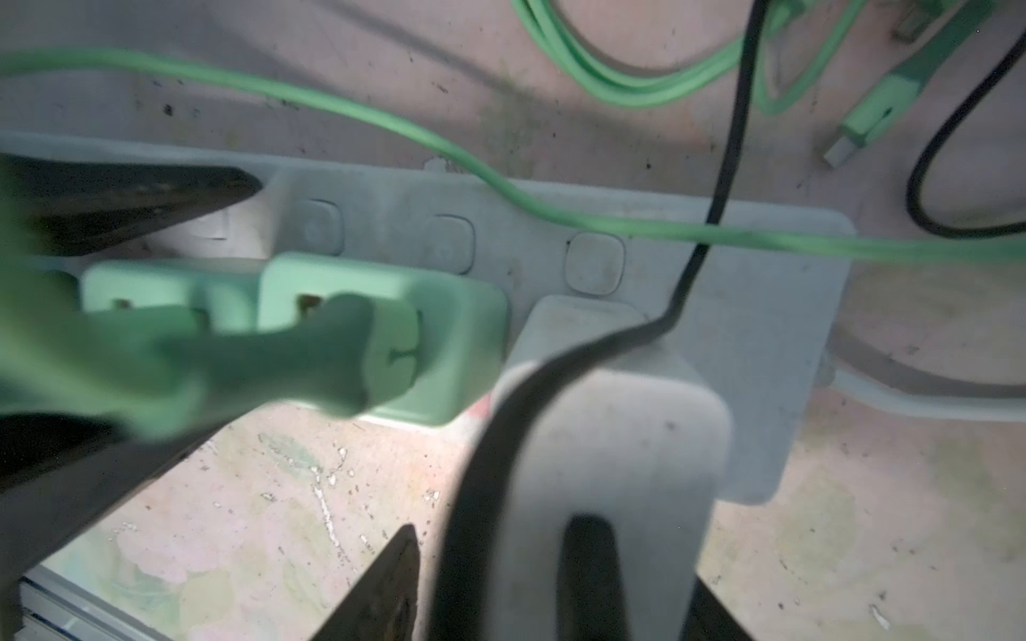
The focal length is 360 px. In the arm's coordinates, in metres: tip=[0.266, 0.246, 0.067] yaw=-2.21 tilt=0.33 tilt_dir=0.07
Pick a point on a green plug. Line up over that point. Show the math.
Green plug: at (895, 92)
Going straight down, the gripper lands at: (547, 438)
Offset right in the picture ≈ 0.092 m
Offset up in the picture ≈ 0.107 m
Picture right, in the arm's axes = (cos(yaw), sin(yaw)) = (cos(-2.21), sin(-2.21)) = (-0.597, -0.803)
Picture up, in the arm's axes = (-sin(yaw), cos(yaw)) = (0.803, -0.597)
Move = offset right × picture right + offset up × picture up = 0.092 × (-0.597, -0.803) + 0.107 × (0.803, -0.597) = (0.031, -0.138) m
Target = tip + move = (0.266, 0.246) + (0.031, -0.138) = (0.297, 0.108) m
Distance to move = √(0.031² + (-0.138)²) = 0.141 m
Lined up before the move (within 0.02 m)? 0.141 ≥ 0.02, so no
